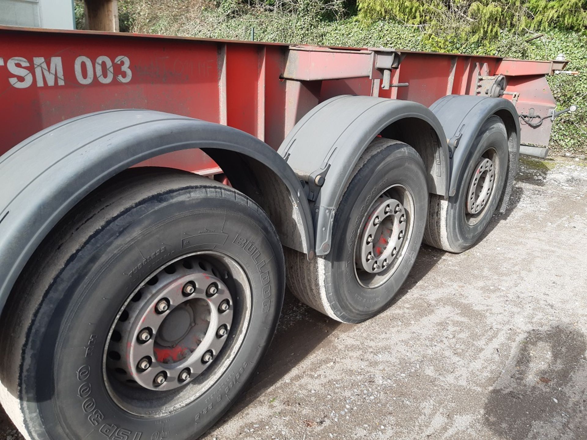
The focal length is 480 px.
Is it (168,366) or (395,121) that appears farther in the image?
(395,121)

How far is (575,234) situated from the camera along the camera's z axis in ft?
15.9

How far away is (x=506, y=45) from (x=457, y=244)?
811 cm

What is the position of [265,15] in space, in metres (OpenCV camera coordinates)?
(-0.87, -6.39, 15.05)

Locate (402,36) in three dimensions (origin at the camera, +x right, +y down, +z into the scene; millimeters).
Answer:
(2745, -4618, 12094)

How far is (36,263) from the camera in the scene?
1.47m

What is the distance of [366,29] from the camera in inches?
518

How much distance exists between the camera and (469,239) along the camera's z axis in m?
4.14

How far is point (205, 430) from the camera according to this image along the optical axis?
2098mm

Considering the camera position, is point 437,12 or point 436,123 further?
point 437,12

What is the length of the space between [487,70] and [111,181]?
4352mm

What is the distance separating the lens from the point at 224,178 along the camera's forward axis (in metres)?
2.60

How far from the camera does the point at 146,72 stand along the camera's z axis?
2.12 meters

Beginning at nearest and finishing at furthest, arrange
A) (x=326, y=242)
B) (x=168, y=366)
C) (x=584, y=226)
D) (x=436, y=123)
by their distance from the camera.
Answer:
(x=168, y=366) < (x=326, y=242) < (x=436, y=123) < (x=584, y=226)

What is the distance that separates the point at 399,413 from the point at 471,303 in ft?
4.40

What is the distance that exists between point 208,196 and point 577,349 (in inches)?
97.4

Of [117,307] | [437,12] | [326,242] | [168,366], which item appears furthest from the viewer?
[437,12]

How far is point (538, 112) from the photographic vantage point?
551cm

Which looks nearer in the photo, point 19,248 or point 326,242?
point 19,248

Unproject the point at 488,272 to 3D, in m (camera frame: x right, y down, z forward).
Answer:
(1.58, 0.42, 3.90)

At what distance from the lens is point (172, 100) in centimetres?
224

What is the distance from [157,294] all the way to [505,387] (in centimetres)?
192

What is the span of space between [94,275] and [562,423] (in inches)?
87.9
